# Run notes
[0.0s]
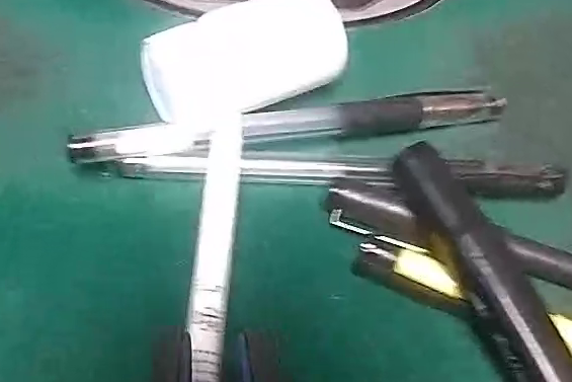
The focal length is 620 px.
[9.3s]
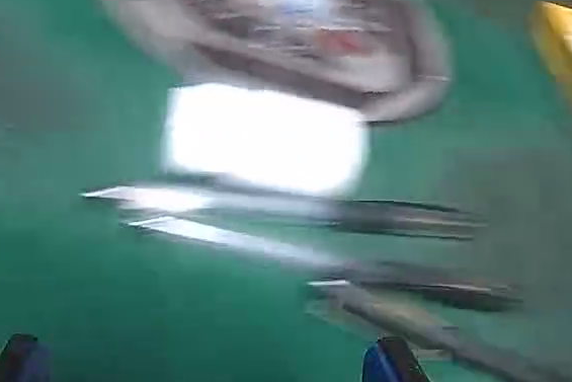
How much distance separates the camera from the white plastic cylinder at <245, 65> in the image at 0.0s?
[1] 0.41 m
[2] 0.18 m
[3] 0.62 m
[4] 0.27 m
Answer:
[2] 0.18 m
